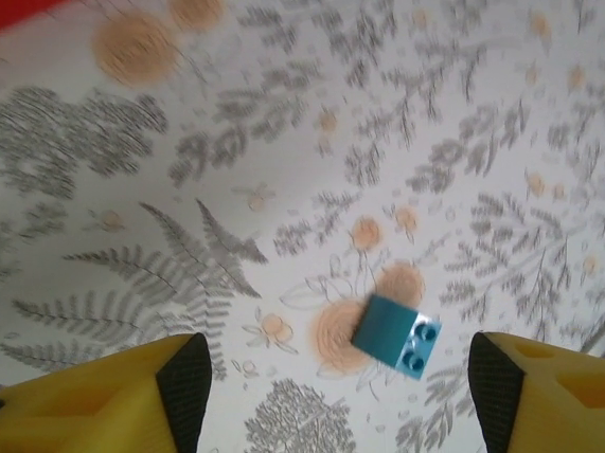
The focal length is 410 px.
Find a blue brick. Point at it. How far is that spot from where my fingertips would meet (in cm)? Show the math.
Where the fingertips would meet: at (341, 352), depth ≈ 9.4 cm
Blue brick: at (394, 333), depth ≈ 21.5 cm
Ahead = object depth - fingertip depth = 21.5 - 9.4 = 12.1 cm
Right of the fingertips ≈ 3.0 cm
Down from the fingertips ≈ 3.5 cm
Distance = sqrt(ahead^2 + right^2 + down^2) = sqrt(12.1^2 + 3.0^2 + 3.5^2) = 12.9 cm
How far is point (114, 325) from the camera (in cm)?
20.3
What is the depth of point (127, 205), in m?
0.210
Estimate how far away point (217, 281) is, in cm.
21.8
